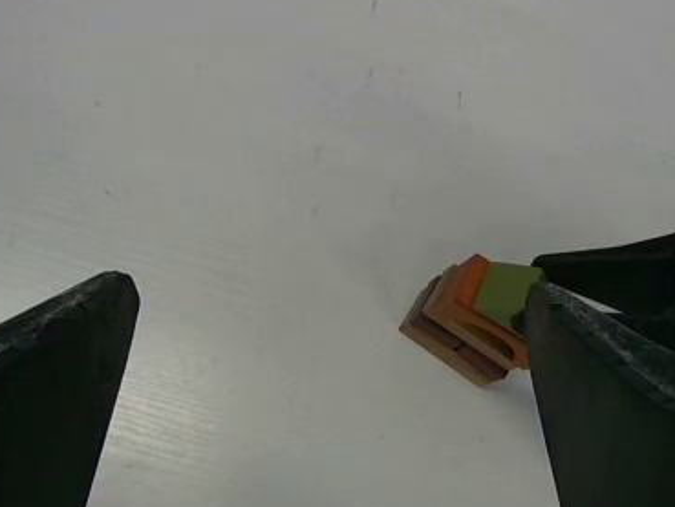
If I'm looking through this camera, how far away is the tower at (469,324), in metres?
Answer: 0.379 metres
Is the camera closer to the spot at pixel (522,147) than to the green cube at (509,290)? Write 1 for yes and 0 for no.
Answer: 0
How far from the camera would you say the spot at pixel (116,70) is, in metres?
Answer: 0.424 metres
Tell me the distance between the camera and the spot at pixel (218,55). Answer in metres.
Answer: 0.444 metres
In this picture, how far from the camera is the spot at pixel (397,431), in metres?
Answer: 0.404 metres
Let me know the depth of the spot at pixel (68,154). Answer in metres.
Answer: 0.402 metres
